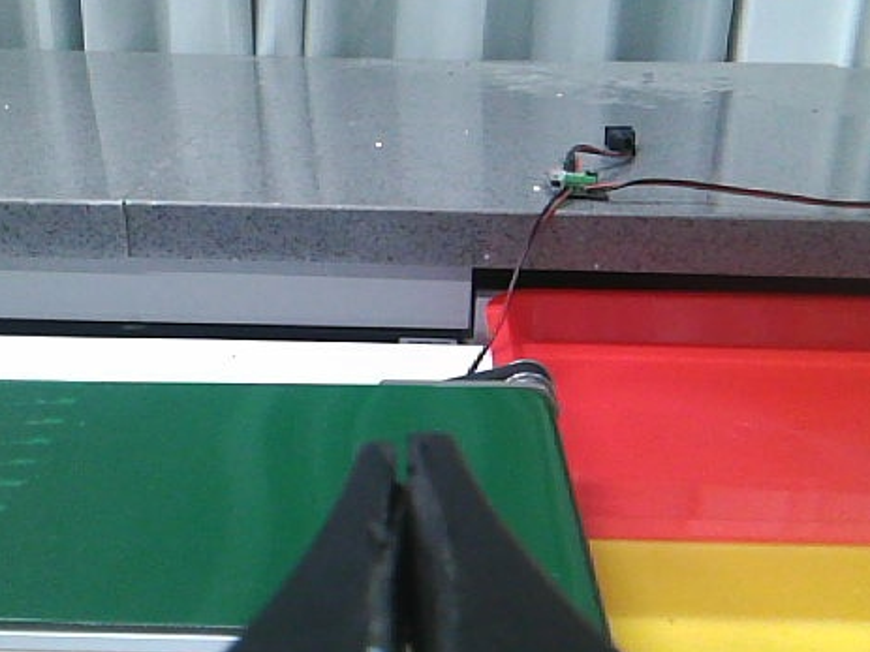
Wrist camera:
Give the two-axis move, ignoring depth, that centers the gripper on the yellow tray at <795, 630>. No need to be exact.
Needs 0.15 m to the right and 0.20 m down to point at the yellow tray at <795, 630>.

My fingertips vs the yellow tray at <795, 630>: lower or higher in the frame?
In the frame, the fingertips appear higher than the yellow tray at <795, 630>.

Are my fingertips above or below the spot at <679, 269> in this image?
The fingertips appear below the spot at <679, 269> in the image.

